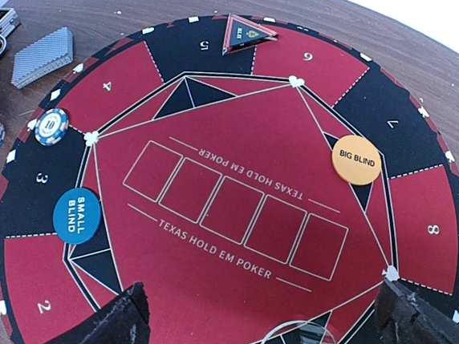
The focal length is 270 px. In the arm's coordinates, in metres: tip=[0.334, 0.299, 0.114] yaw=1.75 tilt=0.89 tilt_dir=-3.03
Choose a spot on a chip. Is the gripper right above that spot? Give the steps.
Chip: pixel (52, 125)
Where the gripper would land: (253, 295)
Offset right in the image ≈ -0.201 m
Offset up in the image ≈ 0.135 m
Image right, in the arm's axes = (cos(yaw), sin(yaw)) = (cos(1.75), sin(1.75)) = (-0.178, 0.984)
Image up, in the arm's axes = (-sin(yaw), cos(yaw)) = (-0.984, -0.178)
Move = offset right · image right + offset up · image up = -0.201 · (-0.178, 0.984) + 0.135 · (-0.984, -0.178) = (-0.097, -0.222) m
New position = tip + move = (0.334, 0.299) + (-0.097, -0.222) = (0.237, 0.077) m
Distance to move = √((-0.097)² + (-0.222)²) = 0.242 m
Lined up (within 0.02 m)? 0.242 ≥ 0.02, so no
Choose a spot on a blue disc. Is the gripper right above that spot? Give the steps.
Blue disc: pixel (77, 211)
Where the gripper would land: (253, 295)
Offset right in the image ≈ -0.147 m
Offset up in the image ≈ 0.054 m
Image right, in the arm's axes = (cos(yaw), sin(yaw)) = (cos(1.75), sin(1.75)) = (-0.178, 0.984)
Image up, in the arm's axes = (-sin(yaw), cos(yaw)) = (-0.984, -0.178)
Move = offset right · image right + offset up · image up = -0.147 · (-0.178, 0.984) + 0.054 · (-0.984, -0.178) = (-0.027, -0.154) m
New position = tip + move = (0.334, 0.299) + (-0.027, -0.154) = (0.307, 0.145) m
Distance to move = √((-0.027)² + (-0.154)²) = 0.156 m
Lined up (within 0.02 m)? 0.156 ≥ 0.02, so no
